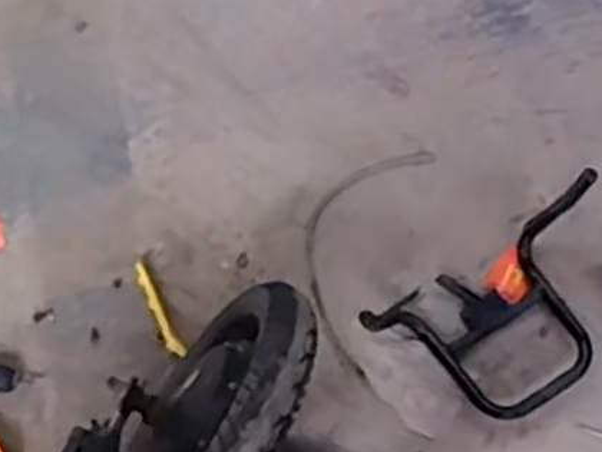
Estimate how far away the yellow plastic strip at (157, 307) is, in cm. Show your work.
Opposite edges: (134, 262), (180, 357)
Actual size ≈ 13.8 cm
Apparent size = √((180 − 134)² + (357 − 262)²) = 106 px
Focal length ≈ 980 px
Depth = focal length × actual size / apparent size = 980 × 13.8 / 106 = 127.6 cm
